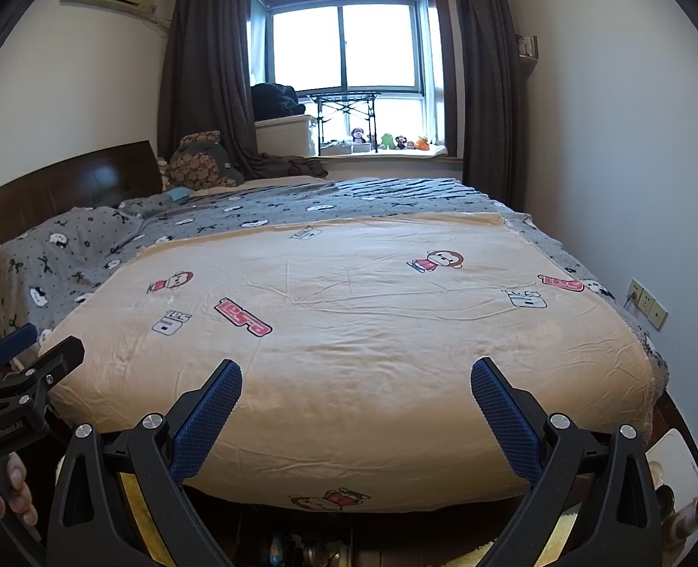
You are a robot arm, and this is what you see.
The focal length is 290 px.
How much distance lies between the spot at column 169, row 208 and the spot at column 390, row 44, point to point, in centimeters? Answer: approx. 230.8 centimeters
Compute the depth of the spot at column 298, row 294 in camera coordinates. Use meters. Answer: approx. 0.471 meters
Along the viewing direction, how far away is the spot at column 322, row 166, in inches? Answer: approx. 69.0 inches
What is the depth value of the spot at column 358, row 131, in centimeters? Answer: approx. 227.5 centimeters
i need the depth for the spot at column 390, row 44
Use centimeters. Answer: approx. 189.4 centimeters
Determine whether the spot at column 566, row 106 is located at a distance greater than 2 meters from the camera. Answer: no
